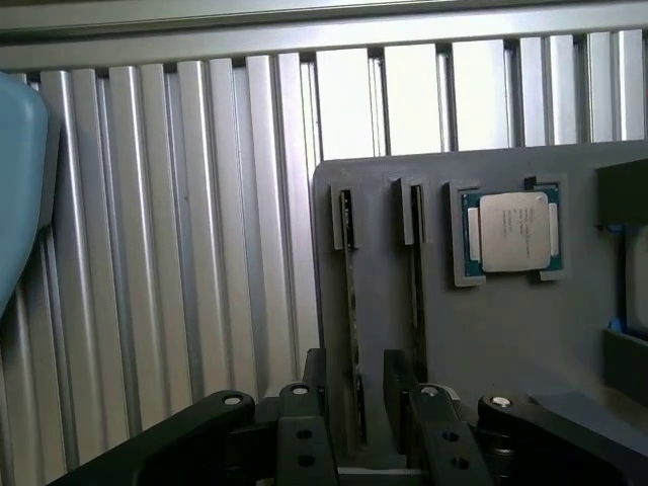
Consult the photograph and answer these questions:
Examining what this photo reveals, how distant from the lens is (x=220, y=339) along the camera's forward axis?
0.239 metres

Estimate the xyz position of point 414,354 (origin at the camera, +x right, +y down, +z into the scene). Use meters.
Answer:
(0.053, 0.062, 0.230)

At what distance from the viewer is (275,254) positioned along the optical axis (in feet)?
0.778

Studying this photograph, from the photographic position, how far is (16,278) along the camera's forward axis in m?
0.206

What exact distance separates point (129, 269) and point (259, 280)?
0.079 meters

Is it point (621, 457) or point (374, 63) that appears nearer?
point (621, 457)

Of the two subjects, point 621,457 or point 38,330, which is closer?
point 621,457

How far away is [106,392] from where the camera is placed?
0.239 m

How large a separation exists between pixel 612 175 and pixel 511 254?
70 millimetres

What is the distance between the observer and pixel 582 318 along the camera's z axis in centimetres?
22.9

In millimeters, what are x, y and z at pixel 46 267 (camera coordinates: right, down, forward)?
(-166, 12, 237)

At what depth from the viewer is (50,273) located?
0.238 meters

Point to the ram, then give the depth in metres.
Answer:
[351,304], 0.212 metres

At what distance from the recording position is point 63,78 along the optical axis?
232 millimetres

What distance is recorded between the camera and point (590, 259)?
228mm

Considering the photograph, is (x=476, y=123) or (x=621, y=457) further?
(x=476, y=123)

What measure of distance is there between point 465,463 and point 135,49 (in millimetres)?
262

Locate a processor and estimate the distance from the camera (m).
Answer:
(511, 232), 0.213 m

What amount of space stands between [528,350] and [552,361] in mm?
16

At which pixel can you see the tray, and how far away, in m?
[507,345], 0.230 m
